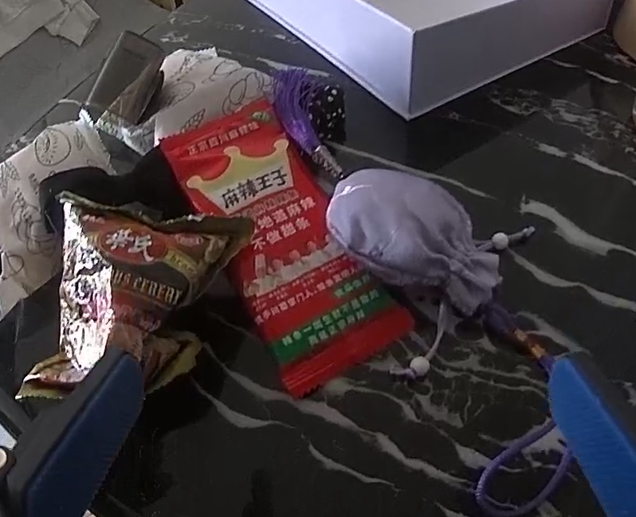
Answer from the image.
Give me the range from the camera to the red snack packet located at column 292, row 234. Use centimetres. Roughly is fine.
21 centimetres.
Give me the range from the camera to the lilac drawstring pouch located at column 412, row 234. Use centimetres. Roughly is fine.
18 centimetres.
Give me the range from the camera to the gold-green snack packet located at column 133, row 282. Use centimetres. Roughly is fine.
17 centimetres.
Give me the range from the camera to the surface at column 122, row 285. Use centimetres. Roughly is fine.
17 centimetres.
Give me the range from the camera to the white bread packet located at column 29, row 178. Use centimetres. Roughly is fine.
22 centimetres.
Give me the range from the camera to the surface at column 225, row 348. Use centimetres. Roughly is fine.
20 centimetres.
What distance separates the surface at column 249, row 157 from the camera? Use centimetres. Roughly is fine.
22 centimetres.
Determine whether the surface at column 531, row 162 is positioned farther from the camera than the surface at column 492, row 442.
Yes.
